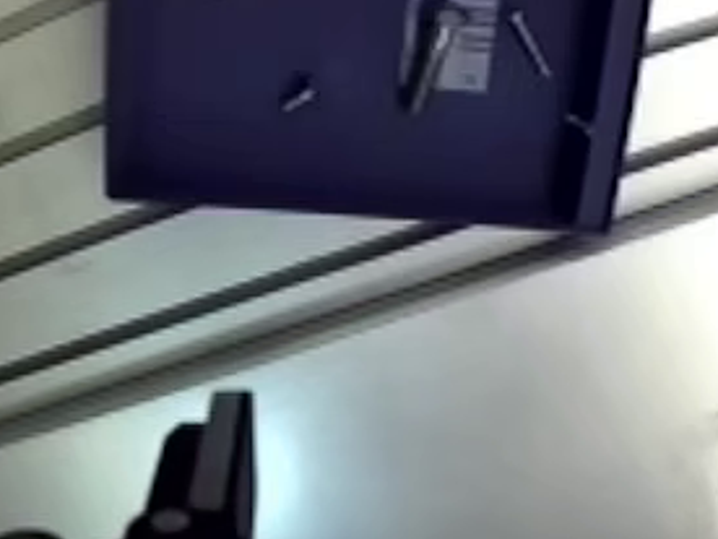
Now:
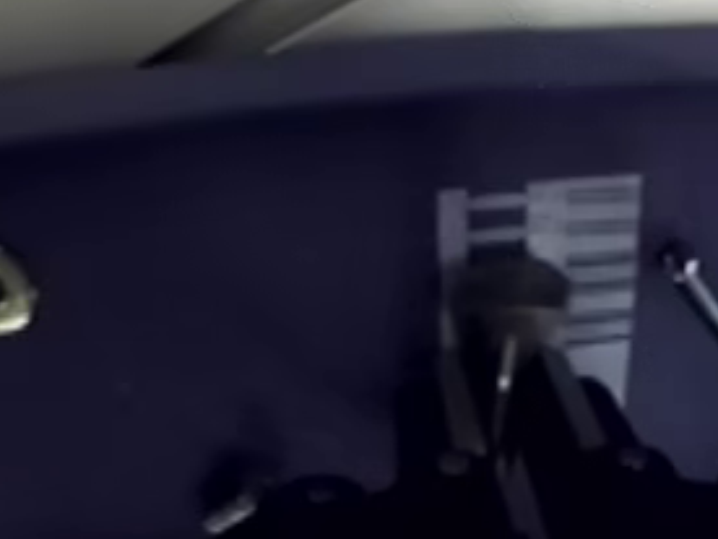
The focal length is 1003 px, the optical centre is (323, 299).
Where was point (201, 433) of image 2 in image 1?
[294, 63]
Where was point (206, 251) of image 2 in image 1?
out of view
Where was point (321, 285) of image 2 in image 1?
[362, 0]
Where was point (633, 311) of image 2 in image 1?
[492, 39]
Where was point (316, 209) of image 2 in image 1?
out of view
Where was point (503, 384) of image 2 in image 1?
[433, 52]
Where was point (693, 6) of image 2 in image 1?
out of view
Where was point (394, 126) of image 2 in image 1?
out of view
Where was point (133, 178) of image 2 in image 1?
out of view
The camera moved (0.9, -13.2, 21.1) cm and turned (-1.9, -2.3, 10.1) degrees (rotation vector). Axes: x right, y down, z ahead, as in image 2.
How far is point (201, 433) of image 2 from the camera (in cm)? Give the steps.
Match in image 1: (294, 63)
Lens distortion: small
Without the rotation = (294, 63) rotated by (1.9, 2.3, -10.1) degrees = (290, 33)
Parallax in y = 33 - 433 = -400 px
Pixels from centre = 33 - 299 = -266 px
Depth = (focal length · move down - pixels from centre · move ahead) / parallax = (1003 · (-13.2) - (-266) · 21.1) / (-400) = (-13239.6 - (-5612.6)) / (-400) = -7627 / (-400) = 19.1 cm
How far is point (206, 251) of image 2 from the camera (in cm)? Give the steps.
Match in image 1: out of view, so can't triangulate
Depth ≈ 16.8 cm
